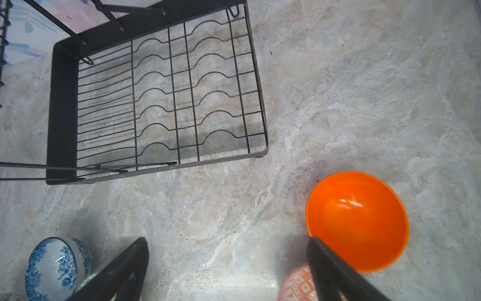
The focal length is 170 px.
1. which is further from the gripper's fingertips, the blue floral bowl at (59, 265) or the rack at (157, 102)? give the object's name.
The blue floral bowl
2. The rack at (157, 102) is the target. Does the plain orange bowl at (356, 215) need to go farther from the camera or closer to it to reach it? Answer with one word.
Farther
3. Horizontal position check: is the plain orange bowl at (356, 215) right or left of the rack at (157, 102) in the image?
Right
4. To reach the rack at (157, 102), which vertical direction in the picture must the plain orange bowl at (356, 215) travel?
Up
